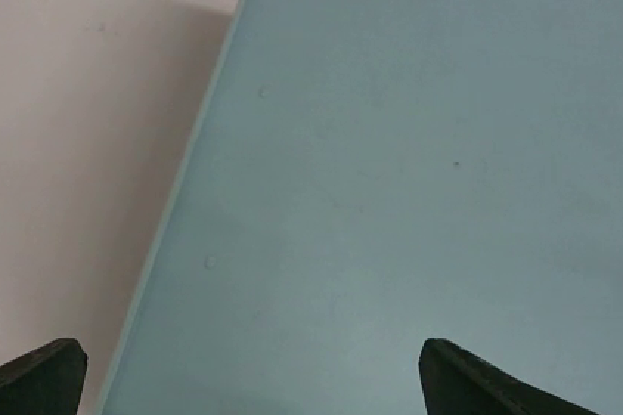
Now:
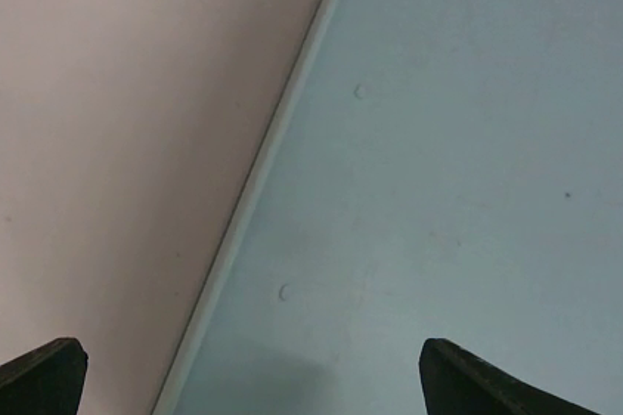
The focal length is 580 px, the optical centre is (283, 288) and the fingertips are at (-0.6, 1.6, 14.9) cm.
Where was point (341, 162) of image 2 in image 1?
[251, 152]
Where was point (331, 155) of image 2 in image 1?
[242, 147]
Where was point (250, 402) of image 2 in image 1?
[187, 354]
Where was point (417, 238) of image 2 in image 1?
[323, 211]
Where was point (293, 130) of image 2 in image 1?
[207, 129]
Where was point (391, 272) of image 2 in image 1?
[303, 241]
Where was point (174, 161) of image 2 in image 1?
[129, 181]
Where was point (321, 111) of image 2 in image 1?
[231, 111]
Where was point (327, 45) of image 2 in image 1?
[233, 55]
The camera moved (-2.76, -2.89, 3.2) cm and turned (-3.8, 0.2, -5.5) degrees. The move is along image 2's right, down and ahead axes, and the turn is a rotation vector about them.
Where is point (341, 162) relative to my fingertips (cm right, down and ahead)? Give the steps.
Match in image 1: (251, 152)
Lens distortion: small
Without the rotation = (251, 152) rotated by (3.8, -0.2, 5.5) degrees = (264, 108)
Disparity in x = 264 - 341 = -77 px
Pixels from centre = 264 - 283 = -19 px
Depth = (focal length · move right - pixels from centre · move ahead) / disparity = (580 · (-2.76) - (-19) · 3.2) / (-77) = (-1600.8 - (-60.8)) / (-77) = -1540 / (-77) = 20.0 cm
Right of the camera = (x - centre x) · depth / focal length = (341 - 283) · 20.0 / 580 = 2.0 cm
Down from the camera = (y - centre y) · depth / focal length = (162 - 288) · 20.0 / 580 = -4.3 cm
From the fingertips = (right, down, depth) - fingertips = (2.0, -4.3, 20.0) - (-0.6, 1.6, 14.9) = (2.6, -5.9, 5.1) cm
Between the fingers? no
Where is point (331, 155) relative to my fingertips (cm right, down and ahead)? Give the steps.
Match in image 1: (242, 147)
Lens distortion: small
Without the rotation = (242, 147) rotated by (3.8, -0.2, 5.5) degrees = (255, 102)
Disparity in x = 255 - 331 = -76 px
Pixels from centre = 255 - 283 = -28 px
Depth = (focal length · move right - pixels from centre · move ahead) / disparity = (580 · (-2.76) - (-28) · 3.2) / (-76) = (-1600.8 - (-89.6)) / (-76) = -1511.2 / (-76) = 19.9 cm
Right of the camera = (x - centre x) · depth / focal length = (331 - 283) · 19.9 / 580 = 1.6 cm
Down from the camera = (y - centre y) · depth / focal length = (155 - 288) · 19.9 / 580 = -4.6 cm
From the fingertips = (right, down, depth) - fingertips = (1.6, -4.6, 19.9) - (-0.6, 1.6, 14.9) = (2.2, -6.2, 5.0) cm
Between the fingers? no
